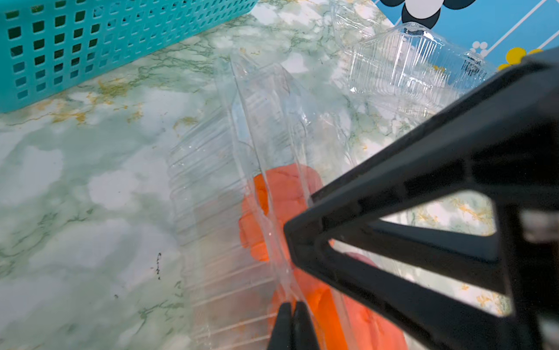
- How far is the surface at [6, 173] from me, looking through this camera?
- 180 mm.
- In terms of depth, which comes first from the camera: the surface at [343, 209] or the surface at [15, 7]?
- The surface at [343, 209].
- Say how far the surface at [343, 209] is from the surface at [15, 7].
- 151 mm.
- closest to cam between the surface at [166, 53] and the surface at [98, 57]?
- The surface at [98, 57].
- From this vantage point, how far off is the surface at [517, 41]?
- 493 mm.
